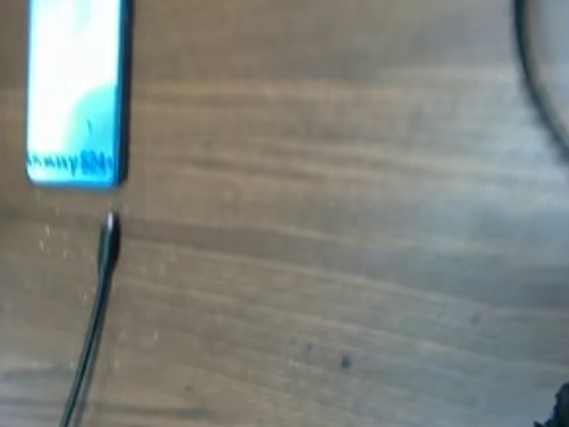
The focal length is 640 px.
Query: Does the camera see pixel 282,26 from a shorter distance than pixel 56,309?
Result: yes
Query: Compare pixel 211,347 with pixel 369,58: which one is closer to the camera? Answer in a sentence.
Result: It's pixel 369,58.
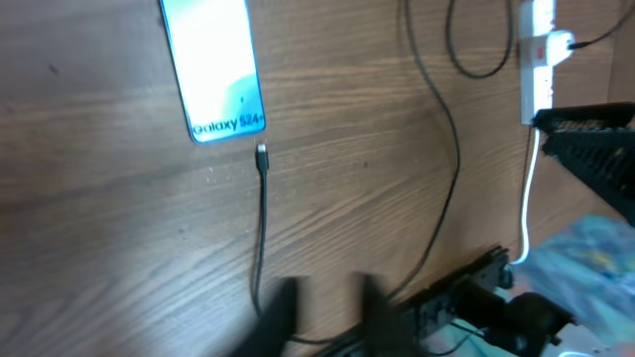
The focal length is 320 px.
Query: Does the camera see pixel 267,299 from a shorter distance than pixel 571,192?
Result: yes
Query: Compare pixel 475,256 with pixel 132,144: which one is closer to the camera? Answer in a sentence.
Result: It's pixel 132,144.
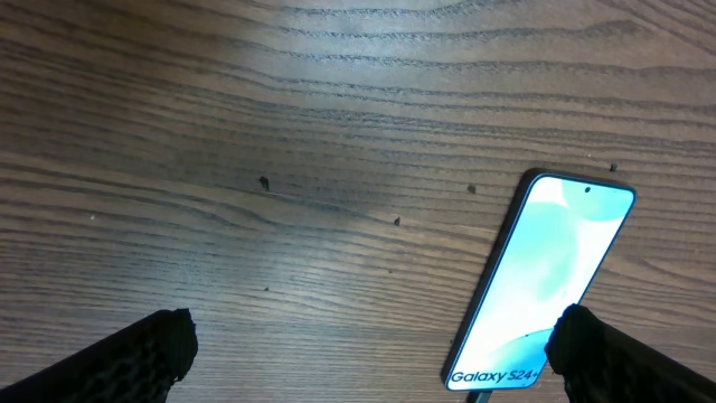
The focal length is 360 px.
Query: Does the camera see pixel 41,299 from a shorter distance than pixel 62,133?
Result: no
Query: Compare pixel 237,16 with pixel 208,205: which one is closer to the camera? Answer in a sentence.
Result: It's pixel 237,16.
